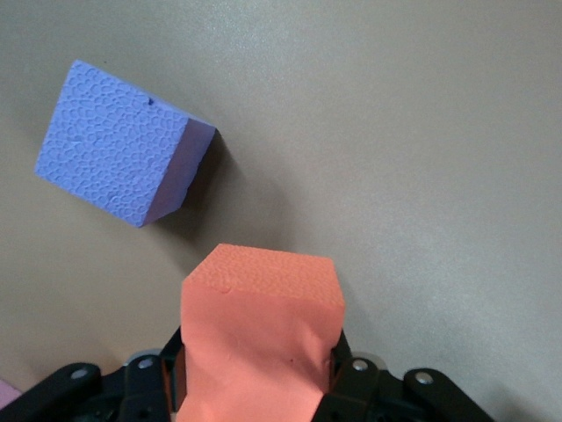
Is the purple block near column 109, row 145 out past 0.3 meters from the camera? no
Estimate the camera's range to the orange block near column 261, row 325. 0.123 meters
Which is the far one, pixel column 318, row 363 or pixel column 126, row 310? pixel column 126, row 310
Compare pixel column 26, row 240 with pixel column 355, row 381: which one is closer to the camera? pixel column 355, row 381
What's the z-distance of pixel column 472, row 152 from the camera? 0.209 meters
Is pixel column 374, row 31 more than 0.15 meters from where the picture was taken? yes
